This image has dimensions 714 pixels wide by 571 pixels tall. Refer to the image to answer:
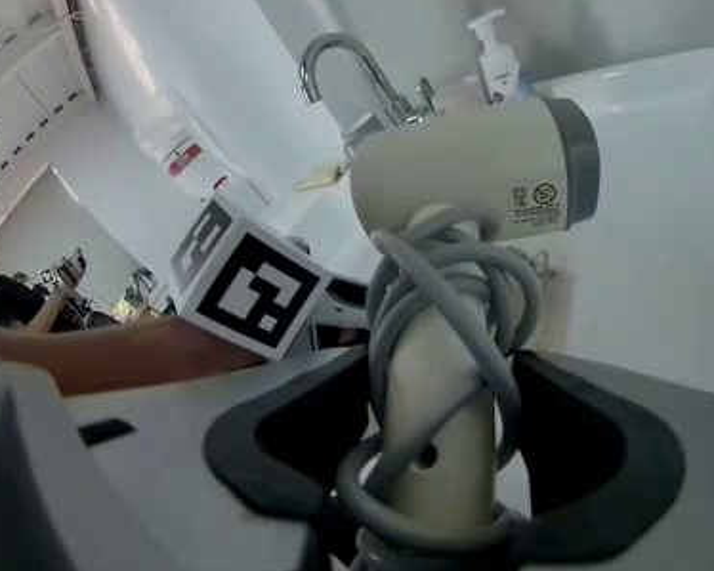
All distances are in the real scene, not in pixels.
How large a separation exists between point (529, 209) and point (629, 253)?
0.558 ft

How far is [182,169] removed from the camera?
136.1 cm

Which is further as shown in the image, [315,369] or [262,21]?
[262,21]

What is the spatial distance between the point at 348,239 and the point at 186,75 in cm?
105.2

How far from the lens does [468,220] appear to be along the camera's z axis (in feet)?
0.302

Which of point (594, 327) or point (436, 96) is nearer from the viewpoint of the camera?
point (594, 327)

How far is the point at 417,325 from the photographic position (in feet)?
0.283

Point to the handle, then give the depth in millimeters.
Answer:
(443, 386), 78 millimeters

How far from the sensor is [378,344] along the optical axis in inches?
3.61

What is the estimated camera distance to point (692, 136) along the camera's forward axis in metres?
0.145

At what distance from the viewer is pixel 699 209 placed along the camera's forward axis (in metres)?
0.125

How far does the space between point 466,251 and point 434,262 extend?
11 mm

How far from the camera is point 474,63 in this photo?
0.435 metres

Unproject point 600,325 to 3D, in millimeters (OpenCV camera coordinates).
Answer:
(166, 38, 161)

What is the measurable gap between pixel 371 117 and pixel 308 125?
32.4cm

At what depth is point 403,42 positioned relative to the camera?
1.617 ft

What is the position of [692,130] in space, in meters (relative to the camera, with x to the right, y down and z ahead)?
(0.355, -0.149, 0.146)

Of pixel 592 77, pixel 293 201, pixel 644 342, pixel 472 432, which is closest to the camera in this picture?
pixel 472 432
